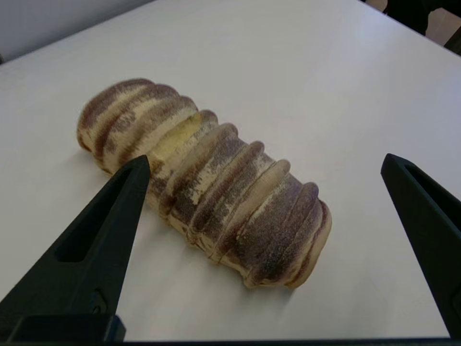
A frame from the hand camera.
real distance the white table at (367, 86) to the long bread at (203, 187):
8.6 in
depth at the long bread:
6.0 in
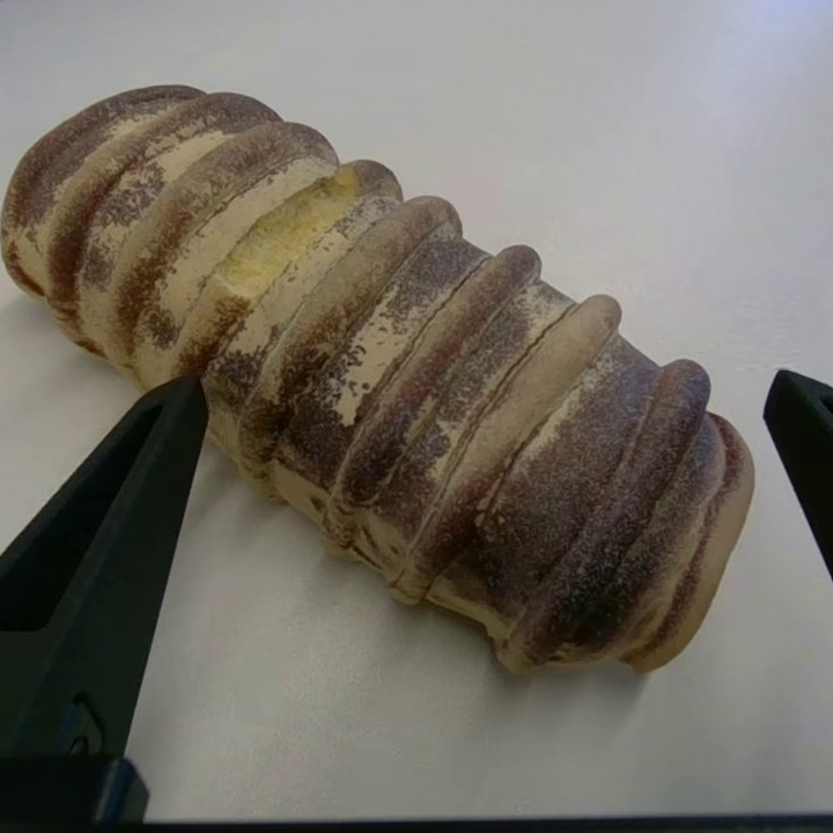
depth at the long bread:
4.8 in
